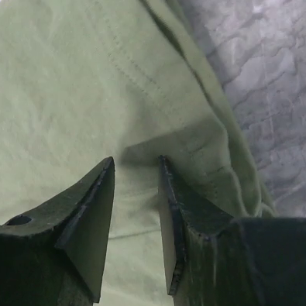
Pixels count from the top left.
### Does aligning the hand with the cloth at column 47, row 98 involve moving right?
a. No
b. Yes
a

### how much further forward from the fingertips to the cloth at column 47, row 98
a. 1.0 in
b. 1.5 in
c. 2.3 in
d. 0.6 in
b

